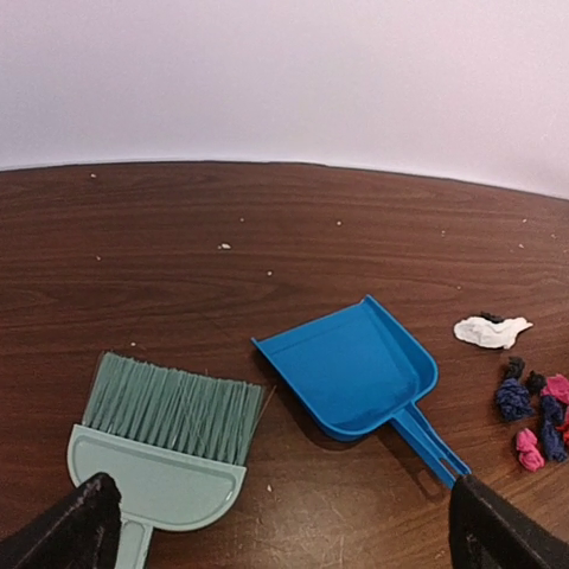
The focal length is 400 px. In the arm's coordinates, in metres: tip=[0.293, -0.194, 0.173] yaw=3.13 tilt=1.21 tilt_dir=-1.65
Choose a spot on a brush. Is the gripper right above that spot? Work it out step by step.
Brush: at (170, 440)
Spot straight below the gripper: (239, 564)
Error right in the image ≈ -0.051 m
Error up in the image ≈ 0.077 m
Image right, in the arm's axes = (cos(yaw), sin(yaw)) = (cos(3.13), sin(3.13)) = (-1.000, 0.012)
Image up, in the arm's axes = (-sin(yaw), cos(yaw)) = (-0.012, -1.000)
Move = error right · image right + error up · image up = -0.051 · (-1.000, 0.012) + 0.077 · (-0.012, -1.000) = (0.050, -0.078) m
New position = tip + move = (0.293, -0.194) + (0.050, -0.078) = (0.343, -0.272) m
Length of the move = √(0.050² + (-0.078)²) = 0.093 m
Lined up (within 0.02 m)? 0.093 ≥ 0.02, so no
